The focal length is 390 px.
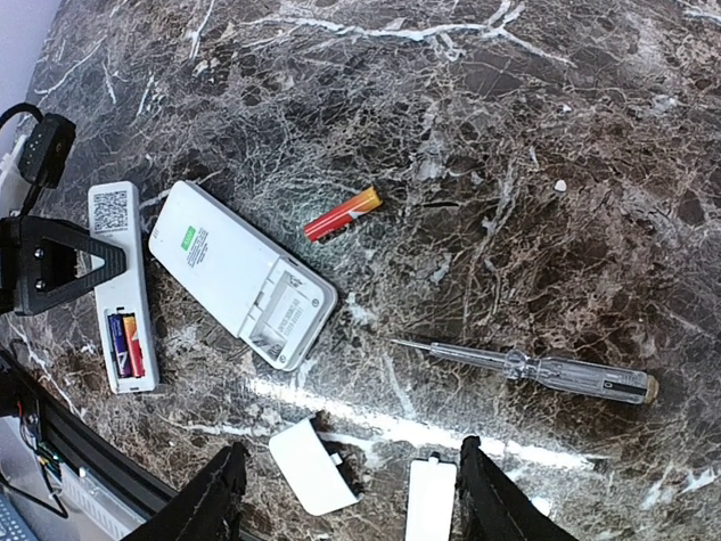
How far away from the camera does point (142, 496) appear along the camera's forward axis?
265 mm

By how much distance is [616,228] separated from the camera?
15.3 centimetres

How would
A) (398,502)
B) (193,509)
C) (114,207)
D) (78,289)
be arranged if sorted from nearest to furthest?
(193,509), (398,502), (78,289), (114,207)

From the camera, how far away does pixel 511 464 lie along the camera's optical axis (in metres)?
0.165

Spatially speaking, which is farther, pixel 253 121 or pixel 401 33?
pixel 253 121

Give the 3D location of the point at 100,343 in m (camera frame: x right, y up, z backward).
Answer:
(-0.229, -0.065, -0.288)

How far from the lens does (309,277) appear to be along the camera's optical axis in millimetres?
196

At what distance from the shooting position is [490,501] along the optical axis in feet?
0.227

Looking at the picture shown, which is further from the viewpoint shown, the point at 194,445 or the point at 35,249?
the point at 194,445

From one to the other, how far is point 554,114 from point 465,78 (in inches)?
1.96

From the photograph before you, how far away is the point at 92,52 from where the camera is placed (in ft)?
1.122

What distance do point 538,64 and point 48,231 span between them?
1.014ft

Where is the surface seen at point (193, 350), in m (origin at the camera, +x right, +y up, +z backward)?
(-0.112, -0.054, -0.242)

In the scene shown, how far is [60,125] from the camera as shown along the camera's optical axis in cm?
20.5

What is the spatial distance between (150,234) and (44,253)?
0.084 meters

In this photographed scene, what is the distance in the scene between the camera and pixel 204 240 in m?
0.218

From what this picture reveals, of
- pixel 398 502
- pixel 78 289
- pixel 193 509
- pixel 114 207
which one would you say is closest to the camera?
pixel 193 509

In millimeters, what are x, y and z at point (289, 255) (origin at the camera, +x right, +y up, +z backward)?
(-38, 8, -208)

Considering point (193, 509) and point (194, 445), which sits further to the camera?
point (194, 445)

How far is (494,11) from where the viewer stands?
176mm

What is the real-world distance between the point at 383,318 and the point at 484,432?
0.250 feet

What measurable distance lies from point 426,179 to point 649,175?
0.113 meters

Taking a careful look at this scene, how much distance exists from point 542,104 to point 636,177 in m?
0.058
